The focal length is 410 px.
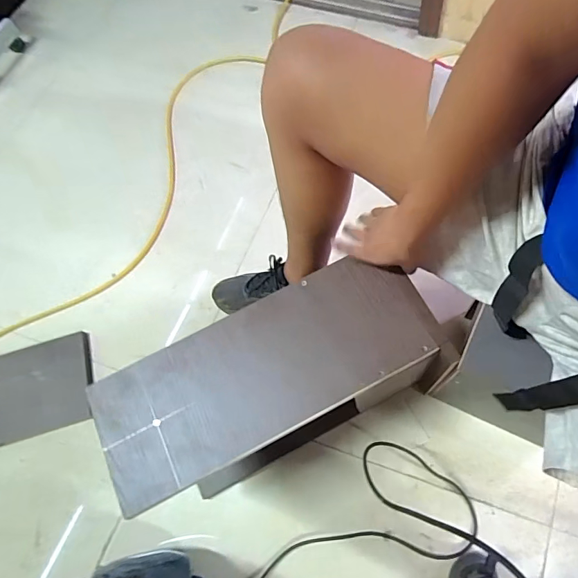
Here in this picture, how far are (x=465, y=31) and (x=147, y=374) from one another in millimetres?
1280

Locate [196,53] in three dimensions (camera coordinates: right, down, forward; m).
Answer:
(-0.284, -0.748, 1.429)

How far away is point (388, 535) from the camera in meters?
0.729

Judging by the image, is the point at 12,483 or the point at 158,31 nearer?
the point at 12,483

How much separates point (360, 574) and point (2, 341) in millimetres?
944

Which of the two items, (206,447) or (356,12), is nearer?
(206,447)

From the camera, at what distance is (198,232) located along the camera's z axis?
1.101m

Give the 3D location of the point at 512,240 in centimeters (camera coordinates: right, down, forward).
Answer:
(26.8, -5.8, 46.1)

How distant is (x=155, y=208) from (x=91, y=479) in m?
0.684

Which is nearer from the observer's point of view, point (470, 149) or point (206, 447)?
point (470, 149)

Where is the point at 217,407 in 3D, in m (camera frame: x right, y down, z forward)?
(-0.100, 0.173, 0.597)

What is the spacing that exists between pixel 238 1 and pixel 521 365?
4.813 ft

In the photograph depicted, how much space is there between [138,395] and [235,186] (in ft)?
2.192

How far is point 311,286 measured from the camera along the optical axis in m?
0.651

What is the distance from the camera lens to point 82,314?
3.376 ft

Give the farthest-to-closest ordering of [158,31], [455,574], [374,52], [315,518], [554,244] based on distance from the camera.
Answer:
[158,31] → [315,518] → [455,574] → [374,52] → [554,244]

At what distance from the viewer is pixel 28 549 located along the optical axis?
2.780 feet

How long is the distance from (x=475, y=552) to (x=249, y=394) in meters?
0.529

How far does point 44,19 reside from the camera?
5.006ft

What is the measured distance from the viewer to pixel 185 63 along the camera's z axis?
142.9cm

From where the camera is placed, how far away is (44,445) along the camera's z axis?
0.939 m

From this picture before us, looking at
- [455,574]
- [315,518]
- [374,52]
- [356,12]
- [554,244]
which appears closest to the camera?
[554,244]

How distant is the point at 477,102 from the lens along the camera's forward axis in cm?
31.3
